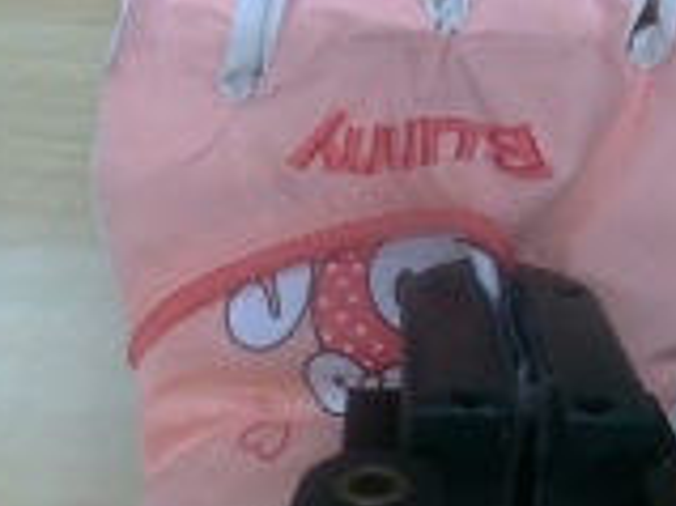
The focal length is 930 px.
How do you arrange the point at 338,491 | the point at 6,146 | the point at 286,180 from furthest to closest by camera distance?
the point at 6,146 → the point at 286,180 → the point at 338,491

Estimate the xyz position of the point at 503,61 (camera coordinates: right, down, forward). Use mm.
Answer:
(24, -28, 135)

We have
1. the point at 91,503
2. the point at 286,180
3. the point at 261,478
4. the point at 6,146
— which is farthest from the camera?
the point at 6,146

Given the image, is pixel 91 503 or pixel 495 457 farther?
pixel 91 503

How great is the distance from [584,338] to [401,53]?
61 millimetres

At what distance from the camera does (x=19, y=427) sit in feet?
0.546

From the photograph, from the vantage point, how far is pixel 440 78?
0.134 m

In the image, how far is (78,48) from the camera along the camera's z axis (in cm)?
20.2

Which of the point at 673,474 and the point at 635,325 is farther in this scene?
the point at 635,325

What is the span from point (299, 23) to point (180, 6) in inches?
0.73

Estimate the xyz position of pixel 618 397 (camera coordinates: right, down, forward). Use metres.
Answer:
(0.025, 0.013, 0.080)

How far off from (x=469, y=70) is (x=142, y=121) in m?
0.049

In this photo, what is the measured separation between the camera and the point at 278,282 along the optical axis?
12.6 centimetres

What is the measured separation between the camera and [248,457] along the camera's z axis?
0.116 meters

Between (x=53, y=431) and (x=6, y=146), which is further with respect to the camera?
(x=6, y=146)

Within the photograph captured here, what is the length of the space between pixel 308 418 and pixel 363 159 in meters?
0.038

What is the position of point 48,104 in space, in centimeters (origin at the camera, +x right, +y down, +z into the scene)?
(-5.9, -3.0, 19.6)

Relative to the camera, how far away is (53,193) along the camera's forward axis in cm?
18.7

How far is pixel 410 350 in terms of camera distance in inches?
3.59

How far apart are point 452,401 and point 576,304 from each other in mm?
26

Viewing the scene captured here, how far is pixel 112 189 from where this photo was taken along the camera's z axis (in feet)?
0.460

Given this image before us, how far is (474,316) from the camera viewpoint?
98 millimetres

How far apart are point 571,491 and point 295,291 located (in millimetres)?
56
